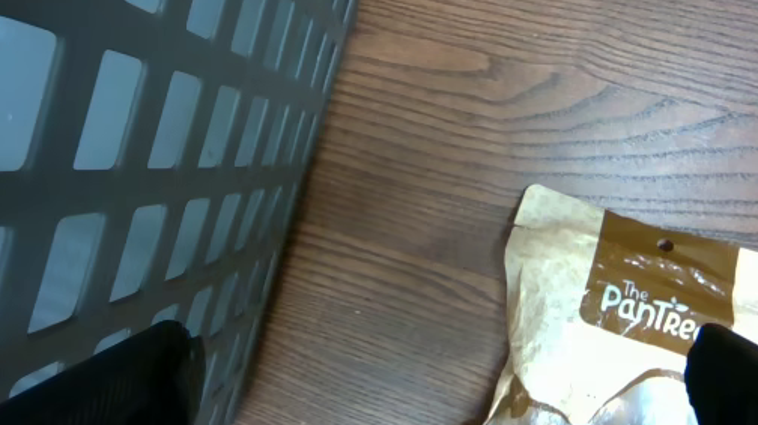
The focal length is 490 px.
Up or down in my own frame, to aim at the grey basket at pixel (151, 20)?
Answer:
up
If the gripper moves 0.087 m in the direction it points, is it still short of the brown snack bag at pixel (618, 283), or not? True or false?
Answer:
True
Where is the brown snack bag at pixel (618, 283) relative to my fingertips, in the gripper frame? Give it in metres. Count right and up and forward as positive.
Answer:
[0.09, -0.08, 0.12]
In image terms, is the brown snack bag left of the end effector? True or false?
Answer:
False
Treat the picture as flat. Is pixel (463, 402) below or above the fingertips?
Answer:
Below
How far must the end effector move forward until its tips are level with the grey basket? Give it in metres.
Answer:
0.05
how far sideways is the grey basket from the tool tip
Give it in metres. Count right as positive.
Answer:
-0.07
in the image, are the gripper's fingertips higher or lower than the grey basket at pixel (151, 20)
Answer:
Lower
